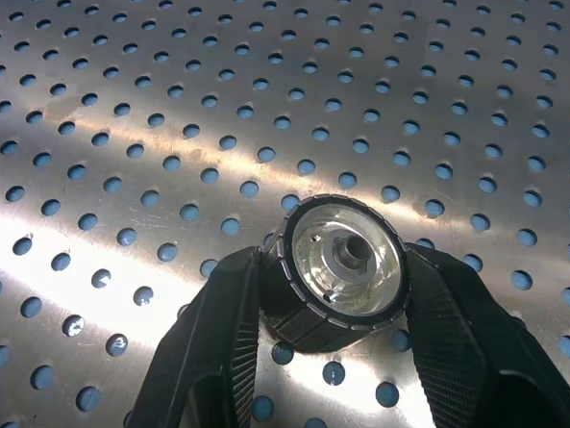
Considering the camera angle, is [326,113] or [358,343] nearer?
[358,343]

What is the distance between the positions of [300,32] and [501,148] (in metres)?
0.102

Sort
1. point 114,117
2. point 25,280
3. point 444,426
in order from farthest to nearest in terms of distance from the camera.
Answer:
point 114,117 > point 25,280 > point 444,426

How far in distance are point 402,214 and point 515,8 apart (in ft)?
0.450

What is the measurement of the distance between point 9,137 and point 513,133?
0.657ft

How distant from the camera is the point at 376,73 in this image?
0.546ft

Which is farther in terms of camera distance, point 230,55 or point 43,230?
point 230,55

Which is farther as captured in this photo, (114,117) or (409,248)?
(114,117)

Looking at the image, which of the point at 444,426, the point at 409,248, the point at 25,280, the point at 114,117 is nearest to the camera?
the point at 444,426

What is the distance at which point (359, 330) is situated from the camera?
0.274ft

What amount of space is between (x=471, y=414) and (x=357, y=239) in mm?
43

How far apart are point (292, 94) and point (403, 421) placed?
0.414 feet

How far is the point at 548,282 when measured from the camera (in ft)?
0.411

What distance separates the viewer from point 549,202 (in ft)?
0.456

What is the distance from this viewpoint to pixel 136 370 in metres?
0.110

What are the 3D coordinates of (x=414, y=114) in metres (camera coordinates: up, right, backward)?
(0.041, 0.054, -0.157)

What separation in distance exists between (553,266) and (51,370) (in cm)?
16.2

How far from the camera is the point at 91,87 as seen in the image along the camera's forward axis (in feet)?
0.520

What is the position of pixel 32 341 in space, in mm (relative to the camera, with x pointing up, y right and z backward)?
(-39, -77, -114)

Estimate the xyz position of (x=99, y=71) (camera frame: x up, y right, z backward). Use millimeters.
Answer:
(61, -80, -162)

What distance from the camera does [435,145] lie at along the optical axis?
150 millimetres

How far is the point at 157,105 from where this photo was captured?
15.5 centimetres

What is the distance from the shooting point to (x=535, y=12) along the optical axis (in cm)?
18.7
